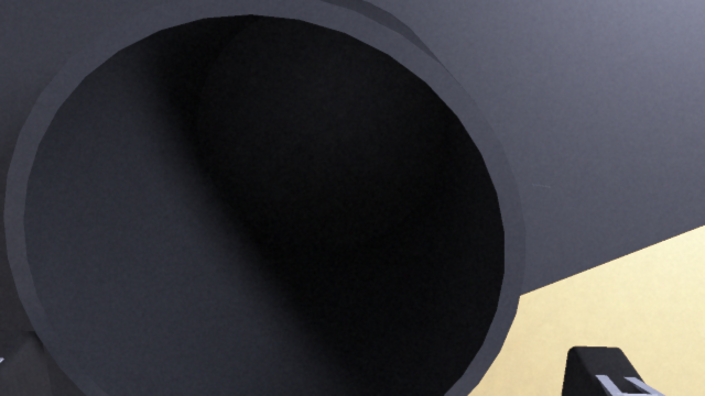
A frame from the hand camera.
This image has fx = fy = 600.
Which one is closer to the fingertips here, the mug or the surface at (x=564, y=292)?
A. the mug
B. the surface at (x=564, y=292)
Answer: A. the mug
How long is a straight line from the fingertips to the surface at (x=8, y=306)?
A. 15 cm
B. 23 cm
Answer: A. 15 cm
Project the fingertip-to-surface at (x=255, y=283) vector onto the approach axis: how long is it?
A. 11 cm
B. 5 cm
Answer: B. 5 cm
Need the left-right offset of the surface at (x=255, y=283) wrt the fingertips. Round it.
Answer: Left: 2 cm.
